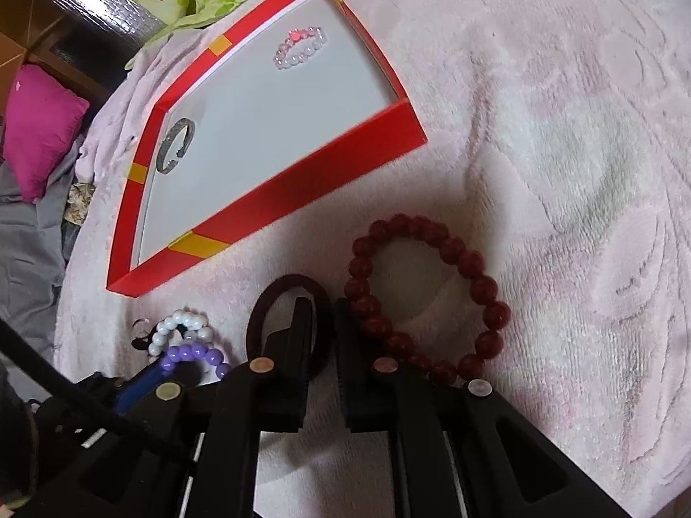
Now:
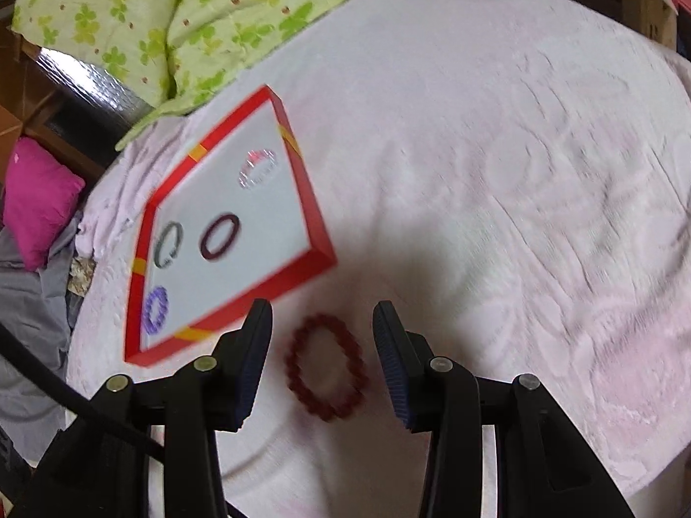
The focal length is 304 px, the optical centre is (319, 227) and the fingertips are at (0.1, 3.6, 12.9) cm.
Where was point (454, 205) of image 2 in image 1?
[573, 89]
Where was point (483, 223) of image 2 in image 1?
[613, 112]
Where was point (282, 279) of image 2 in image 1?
[345, 154]
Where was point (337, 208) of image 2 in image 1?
[415, 78]
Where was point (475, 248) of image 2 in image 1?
[612, 137]
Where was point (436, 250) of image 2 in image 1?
[566, 131]
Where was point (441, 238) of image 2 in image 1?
[568, 118]
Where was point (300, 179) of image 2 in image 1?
[366, 41]
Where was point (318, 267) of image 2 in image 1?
[396, 147]
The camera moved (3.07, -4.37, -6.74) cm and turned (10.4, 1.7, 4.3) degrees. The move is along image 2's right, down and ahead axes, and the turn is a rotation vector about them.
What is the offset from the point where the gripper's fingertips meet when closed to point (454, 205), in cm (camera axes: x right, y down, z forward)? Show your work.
Match in image 1: (573, 89)
Lens distortion: too large to triangulate
Depth by eye ≈ 17.8 cm
Right of the camera ≈ 8.5 cm
Down from the camera ≈ -1.4 cm
Offset = (right, down, depth) − fingertips = (8.5, -1.4, 17.8) − (0.1, 3.6, 12.9) = (8.4, -5.0, 4.9) cm
Between the fingers? no
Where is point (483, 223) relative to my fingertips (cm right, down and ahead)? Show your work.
Match in image 1: (613, 112)
Lens distortion: too large to triangulate
Depth by eye ≈ 16.1 cm
Right of the camera ≈ 9.7 cm
Down from the camera ≈ -0.2 cm
Offset = (right, down, depth) − fingertips = (9.7, -0.2, 16.1) − (0.1, 3.6, 12.9) = (9.6, -3.8, 3.2) cm
Between the fingers? no
